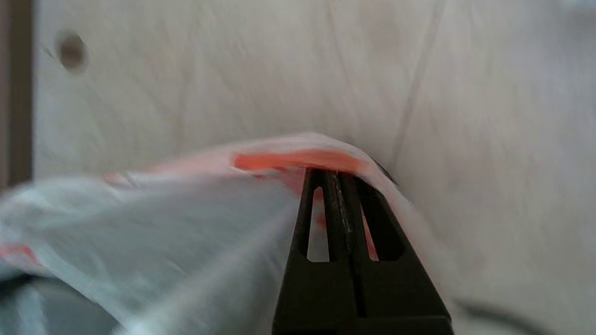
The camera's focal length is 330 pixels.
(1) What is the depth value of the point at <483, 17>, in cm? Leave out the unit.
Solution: 32.2
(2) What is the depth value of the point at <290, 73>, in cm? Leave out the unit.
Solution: 40.8
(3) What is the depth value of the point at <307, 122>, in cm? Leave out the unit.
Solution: 40.9
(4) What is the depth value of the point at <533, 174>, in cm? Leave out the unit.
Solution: 32.7
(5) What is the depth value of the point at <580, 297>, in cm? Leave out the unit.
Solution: 33.2
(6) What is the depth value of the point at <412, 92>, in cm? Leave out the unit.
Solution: 35.6
